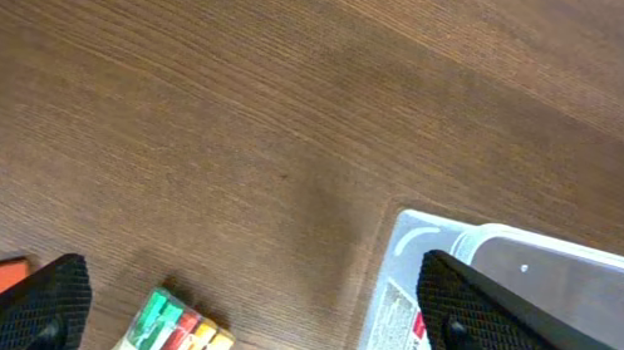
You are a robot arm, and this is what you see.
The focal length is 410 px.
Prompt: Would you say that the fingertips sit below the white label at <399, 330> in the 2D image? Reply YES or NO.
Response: NO.

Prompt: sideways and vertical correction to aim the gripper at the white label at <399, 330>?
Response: That's 8.6 cm right and 14.2 cm down.

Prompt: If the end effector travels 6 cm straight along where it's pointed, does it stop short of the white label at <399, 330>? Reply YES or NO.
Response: YES

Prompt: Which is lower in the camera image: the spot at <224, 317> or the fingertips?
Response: In the camera image, the spot at <224, 317> appears lower than the fingertips.

